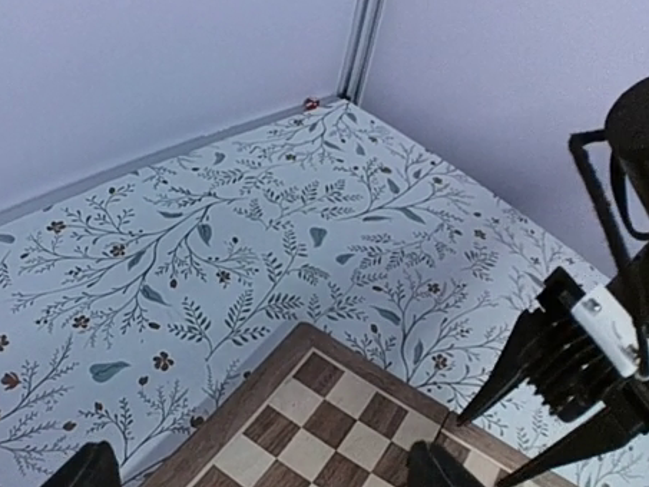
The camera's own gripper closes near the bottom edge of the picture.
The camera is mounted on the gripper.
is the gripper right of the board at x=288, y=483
no
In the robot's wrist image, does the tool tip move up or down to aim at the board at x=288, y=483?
down
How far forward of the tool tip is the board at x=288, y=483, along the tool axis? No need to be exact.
around 0.13 m
